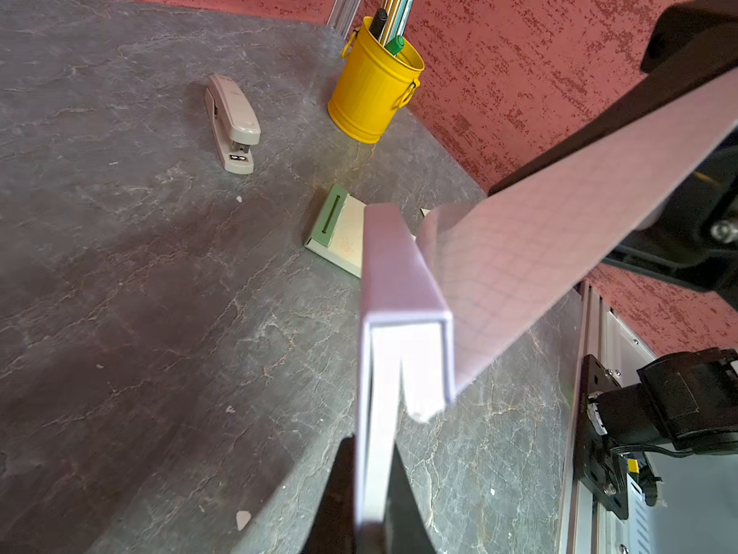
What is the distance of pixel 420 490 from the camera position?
0.821 ft

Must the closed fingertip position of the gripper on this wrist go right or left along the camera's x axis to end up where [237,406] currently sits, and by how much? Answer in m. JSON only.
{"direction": "left", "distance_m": 0.090}

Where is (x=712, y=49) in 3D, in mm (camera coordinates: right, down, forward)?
(95, -59, 86)

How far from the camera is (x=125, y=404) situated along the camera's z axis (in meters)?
0.18

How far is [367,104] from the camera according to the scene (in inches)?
16.74

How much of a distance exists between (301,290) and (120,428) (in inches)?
6.00

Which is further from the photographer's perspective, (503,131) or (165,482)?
(503,131)

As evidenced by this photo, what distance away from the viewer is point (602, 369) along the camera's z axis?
18.73 inches

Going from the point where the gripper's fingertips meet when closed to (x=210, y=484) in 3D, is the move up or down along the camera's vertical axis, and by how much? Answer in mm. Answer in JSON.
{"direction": "down", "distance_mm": 66}

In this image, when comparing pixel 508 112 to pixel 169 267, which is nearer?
pixel 169 267

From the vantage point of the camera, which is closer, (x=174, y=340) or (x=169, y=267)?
(x=174, y=340)

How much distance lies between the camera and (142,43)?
1.111 ft

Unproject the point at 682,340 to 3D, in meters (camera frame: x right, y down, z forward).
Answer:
(0.598, 0.113, 0.598)

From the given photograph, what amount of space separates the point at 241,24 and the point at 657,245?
1.871 feet

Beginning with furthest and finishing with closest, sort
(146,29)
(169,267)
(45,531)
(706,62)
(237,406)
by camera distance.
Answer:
(146,29) > (169,267) > (237,406) > (45,531) > (706,62)

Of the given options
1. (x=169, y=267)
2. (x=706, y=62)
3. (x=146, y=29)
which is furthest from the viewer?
(x=146, y=29)

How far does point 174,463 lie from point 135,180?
20.9cm

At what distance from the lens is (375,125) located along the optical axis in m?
0.45

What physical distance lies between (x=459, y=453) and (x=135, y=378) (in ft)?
0.86

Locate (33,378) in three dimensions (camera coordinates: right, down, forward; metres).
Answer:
(-0.185, 0.052, 0.170)

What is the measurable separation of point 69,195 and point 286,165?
19.3cm

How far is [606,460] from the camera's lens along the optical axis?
36.2 cm

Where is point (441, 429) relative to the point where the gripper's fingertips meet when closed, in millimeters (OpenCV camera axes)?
(67, 82, 194)

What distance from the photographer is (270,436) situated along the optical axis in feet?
0.70

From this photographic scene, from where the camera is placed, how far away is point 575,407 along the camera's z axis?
0.41 meters

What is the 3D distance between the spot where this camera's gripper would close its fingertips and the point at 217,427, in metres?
0.15

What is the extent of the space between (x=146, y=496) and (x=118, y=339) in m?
0.09
